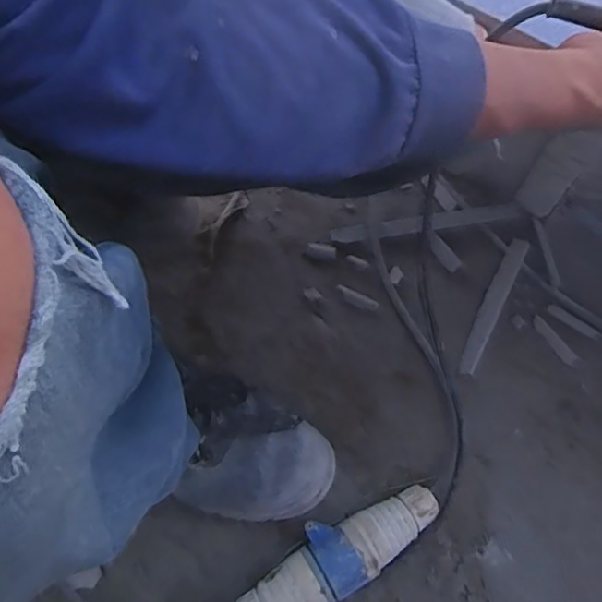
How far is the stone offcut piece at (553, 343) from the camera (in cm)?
59.2
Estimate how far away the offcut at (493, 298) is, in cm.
59.6
